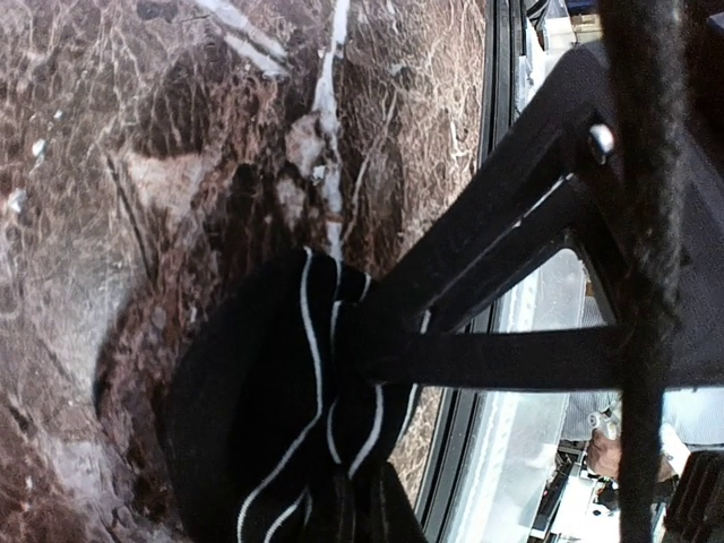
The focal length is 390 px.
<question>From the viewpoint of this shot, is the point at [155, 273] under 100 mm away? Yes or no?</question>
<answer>Yes.</answer>
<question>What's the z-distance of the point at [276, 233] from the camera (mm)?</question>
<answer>~82 mm.</answer>
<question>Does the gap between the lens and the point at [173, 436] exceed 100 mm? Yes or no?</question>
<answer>No.</answer>
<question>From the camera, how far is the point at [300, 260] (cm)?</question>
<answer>~8.7 cm.</answer>
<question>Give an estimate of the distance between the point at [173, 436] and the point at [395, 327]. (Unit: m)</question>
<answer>~0.050 m.</answer>
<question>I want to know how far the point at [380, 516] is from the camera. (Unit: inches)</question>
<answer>~2.5 in.</answer>
